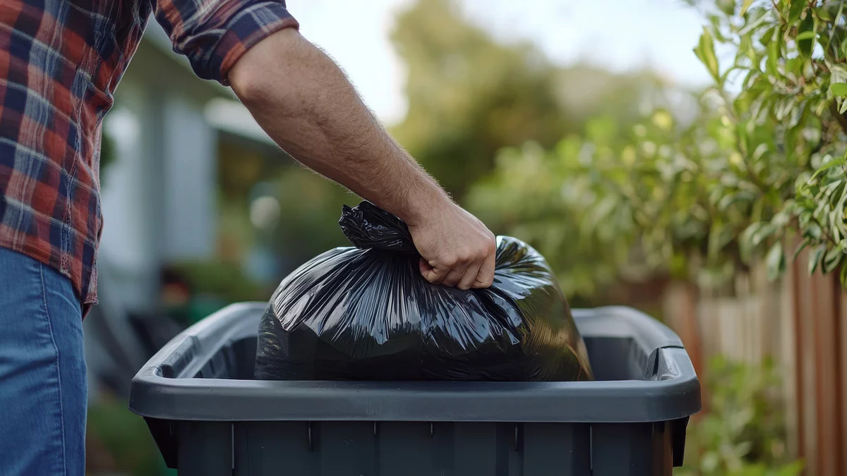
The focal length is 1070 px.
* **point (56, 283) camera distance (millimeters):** 1123
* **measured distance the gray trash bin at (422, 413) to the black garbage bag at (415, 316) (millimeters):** 114
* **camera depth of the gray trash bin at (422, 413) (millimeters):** 1084
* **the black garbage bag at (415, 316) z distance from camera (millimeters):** 1147
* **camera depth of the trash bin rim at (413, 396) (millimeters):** 1085
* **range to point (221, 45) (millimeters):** 1047
